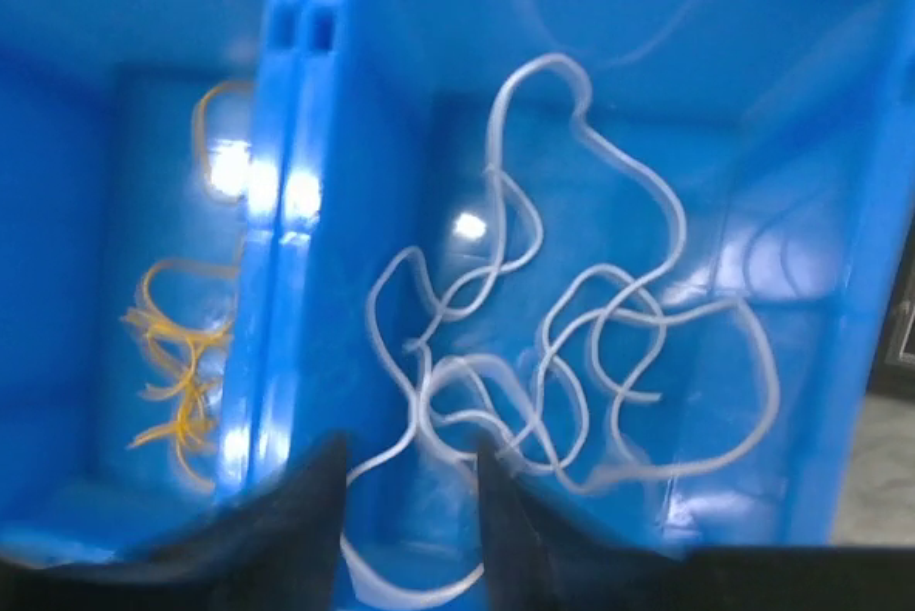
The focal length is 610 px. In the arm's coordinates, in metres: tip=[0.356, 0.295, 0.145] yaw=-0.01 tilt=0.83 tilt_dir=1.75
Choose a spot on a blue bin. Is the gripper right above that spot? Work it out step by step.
Blue bin: pixel (768, 109)
Where the gripper would land: (478, 393)
Offset right in the image ≈ 0.104 m
Offset up in the image ≈ 0.103 m
Image right, in the arm's axes = (cos(yaw), sin(yaw)) = (cos(-0.01), sin(-0.01)) = (1.000, -0.010)
Image up, in the arm's axes = (-sin(yaw), cos(yaw)) = (0.010, 1.000)
Move = offset right · image right + offset up · image up = 0.104 · (1.000, -0.010) + 0.103 · (0.010, 1.000) = (0.105, 0.102) m
Target = tip + move = (0.356, 0.295) + (0.105, 0.102) = (0.461, 0.397) m
Distance to move = √(0.105² + 0.102²) = 0.146 m
Lined up (within 0.02 m)? 0.146 ≥ 0.02, so no
